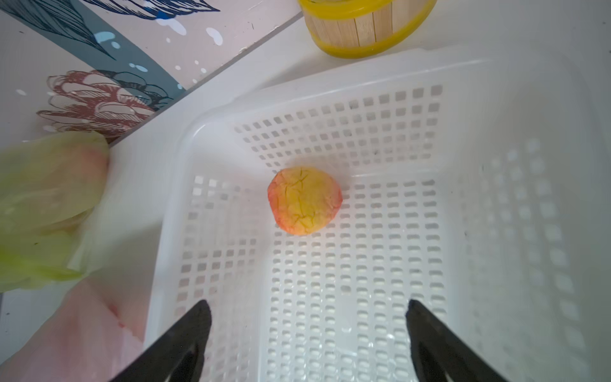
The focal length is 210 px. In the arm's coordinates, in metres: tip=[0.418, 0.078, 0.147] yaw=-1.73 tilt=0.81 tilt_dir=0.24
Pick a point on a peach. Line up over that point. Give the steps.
Peach: at (304, 200)
Where the gripper would land: (356, 279)
Gap right in the picture ≈ -0.032 m
Gap up in the picture ≈ 0.064 m
Picture right, in the arm's axes = (cos(yaw), sin(yaw)) = (cos(-1.73), sin(-1.73)) = (-0.159, -0.987)
Picture up, in the arm's axes = (-sin(yaw), cos(yaw)) = (0.987, -0.159)
Move = gap right × picture right + gap up × picture up = -0.032 × (-0.159, -0.987) + 0.064 × (0.987, -0.159) = (0.068, 0.021) m
Target = tip + move = (0.418, 0.078) + (0.068, 0.021) = (0.486, 0.099) m
Distance to move = √(0.068² + 0.021²) = 0.071 m
Lined up before moving (within 0.02 m)? 0.071 ≥ 0.02, so no
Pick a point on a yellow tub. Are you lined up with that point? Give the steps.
Yellow tub: at (363, 30)
Where the gripper would land: (356, 279)
Gap right in the picture ≈ 0.026 m
Gap up in the picture ≈ 0.230 m
Picture right, in the arm's axes = (cos(yaw), sin(yaw)) = (cos(-1.73), sin(-1.73)) = (-0.159, -0.987)
Picture up, in the arm's axes = (-sin(yaw), cos(yaw)) = (0.987, -0.159)
Move = gap right × picture right + gap up × picture up = 0.026 × (-0.159, -0.987) + 0.230 × (0.987, -0.159) = (0.223, -0.062) m
Target = tip + move = (0.418, 0.078) + (0.223, -0.062) = (0.641, 0.016) m
Distance to move = √(0.223² + (-0.062)²) = 0.231 m
Lined up (within 0.02 m)? 0.231 ≥ 0.02, so no
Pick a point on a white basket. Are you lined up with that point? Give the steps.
White basket: at (188, 143)
Where the gripper would land: (356, 279)
Gap right in the picture ≈ -0.127 m
Gap up in the picture ≈ 0.111 m
Picture right, in the arm's axes = (cos(yaw), sin(yaw)) = (cos(-1.73), sin(-1.73)) = (-0.159, -0.987)
Picture up, in the arm's axes = (-sin(yaw), cos(yaw)) = (0.987, -0.159)
Move = gap right × picture right + gap up × picture up = -0.127 × (-0.159, -0.987) + 0.111 × (0.987, -0.159) = (0.130, 0.108) m
Target = tip + move = (0.418, 0.078) + (0.130, 0.108) = (0.548, 0.186) m
Distance to move = √(0.130² + 0.108²) = 0.169 m
Lined up (within 0.02 m)? 0.169 ≥ 0.02, so no
